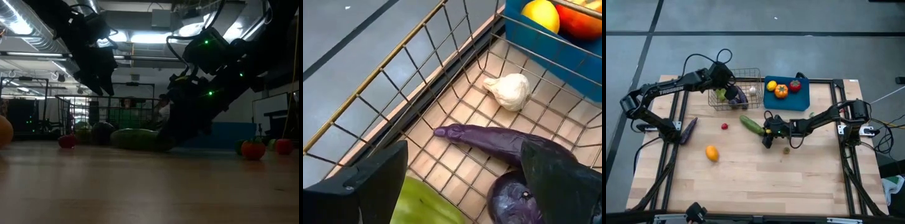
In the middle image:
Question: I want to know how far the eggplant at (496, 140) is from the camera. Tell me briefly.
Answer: I'd say 22.1 cm.

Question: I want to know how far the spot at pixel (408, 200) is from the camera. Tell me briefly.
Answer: I'd say 18.5 cm.

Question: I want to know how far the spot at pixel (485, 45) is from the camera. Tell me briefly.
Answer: I'd say 29.8 cm.

